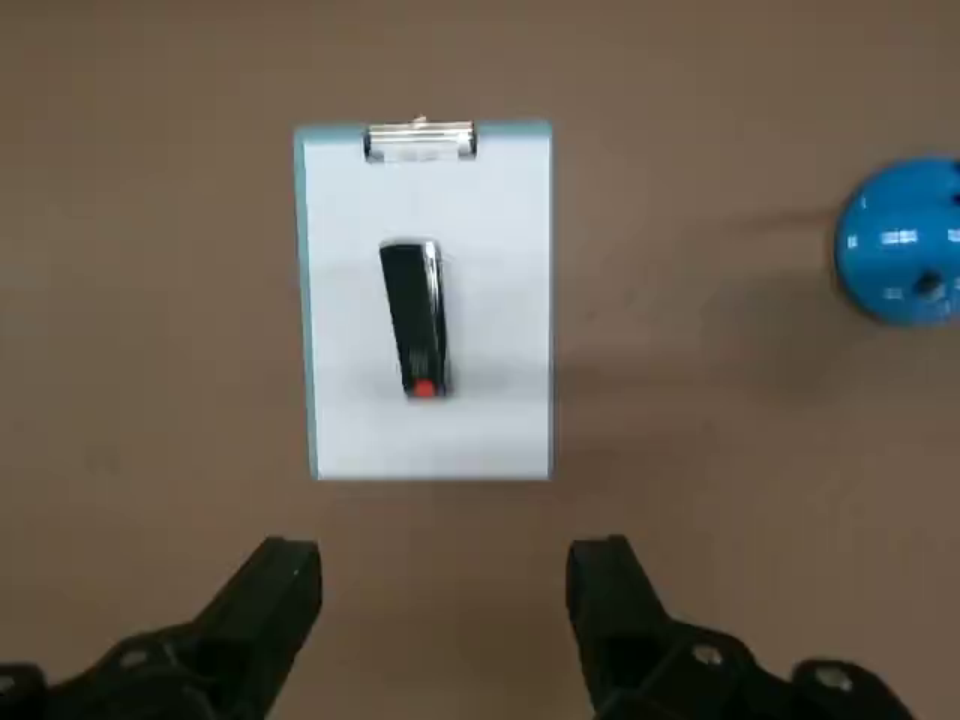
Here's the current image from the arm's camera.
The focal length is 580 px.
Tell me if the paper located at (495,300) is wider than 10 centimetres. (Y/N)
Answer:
Y
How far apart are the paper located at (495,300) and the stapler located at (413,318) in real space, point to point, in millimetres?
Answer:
97 millimetres
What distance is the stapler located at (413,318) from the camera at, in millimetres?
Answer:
433 millimetres
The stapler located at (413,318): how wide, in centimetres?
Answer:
3.9 centimetres
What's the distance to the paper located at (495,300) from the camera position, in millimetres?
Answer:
505 millimetres
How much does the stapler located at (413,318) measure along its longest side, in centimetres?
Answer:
12.3 centimetres
